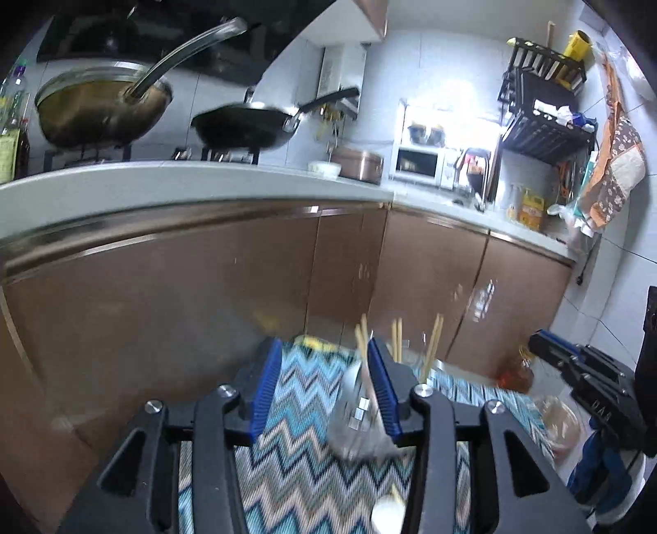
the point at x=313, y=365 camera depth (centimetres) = 46.6
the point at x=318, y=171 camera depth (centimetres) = 122.6
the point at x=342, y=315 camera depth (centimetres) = 90.5
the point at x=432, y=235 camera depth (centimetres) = 99.4
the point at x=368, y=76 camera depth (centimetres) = 136.7
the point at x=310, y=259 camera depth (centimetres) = 57.2
